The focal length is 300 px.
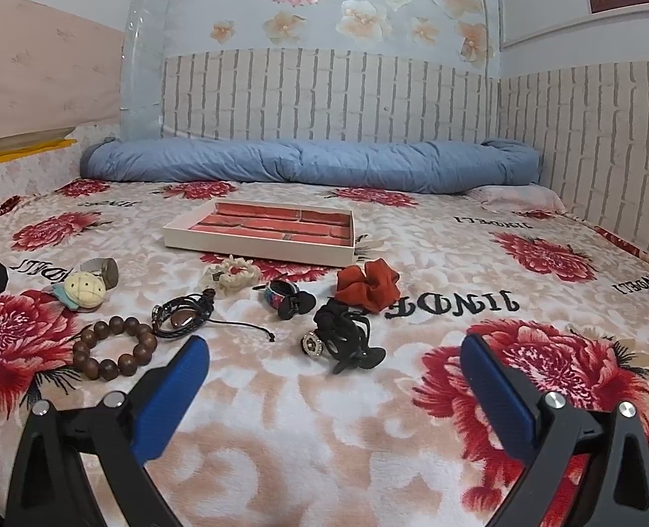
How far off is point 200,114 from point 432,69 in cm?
122.7

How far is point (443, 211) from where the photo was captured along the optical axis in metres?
0.863

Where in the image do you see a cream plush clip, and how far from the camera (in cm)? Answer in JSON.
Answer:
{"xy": [83, 289], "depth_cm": 27.9}

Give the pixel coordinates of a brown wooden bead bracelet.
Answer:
[113,349]

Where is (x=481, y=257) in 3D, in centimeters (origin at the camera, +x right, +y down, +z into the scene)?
(30.1, -0.8, 52.8)

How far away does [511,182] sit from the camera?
3.280 ft

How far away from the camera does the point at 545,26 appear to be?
766mm

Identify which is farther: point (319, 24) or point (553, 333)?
point (319, 24)

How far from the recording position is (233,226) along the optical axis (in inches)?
23.74

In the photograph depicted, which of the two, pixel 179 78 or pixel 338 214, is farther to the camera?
pixel 179 78

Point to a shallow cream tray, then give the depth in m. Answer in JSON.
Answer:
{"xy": [253, 244], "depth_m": 0.467}

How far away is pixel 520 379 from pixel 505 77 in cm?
178.3

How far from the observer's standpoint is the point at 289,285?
371 millimetres

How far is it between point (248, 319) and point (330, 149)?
937 mm

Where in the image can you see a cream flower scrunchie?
[231,271]

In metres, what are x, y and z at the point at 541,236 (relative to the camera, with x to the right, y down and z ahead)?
(0.618, -0.070, 0.706)

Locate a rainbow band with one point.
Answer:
(285, 298)

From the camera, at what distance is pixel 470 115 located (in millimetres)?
1361

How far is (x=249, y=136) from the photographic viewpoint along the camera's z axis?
4.603ft

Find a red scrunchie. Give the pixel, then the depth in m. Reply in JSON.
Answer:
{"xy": [368, 286], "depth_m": 0.356}

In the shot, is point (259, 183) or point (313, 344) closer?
point (313, 344)

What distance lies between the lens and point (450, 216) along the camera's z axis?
0.800 metres

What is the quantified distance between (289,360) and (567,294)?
0.461 meters
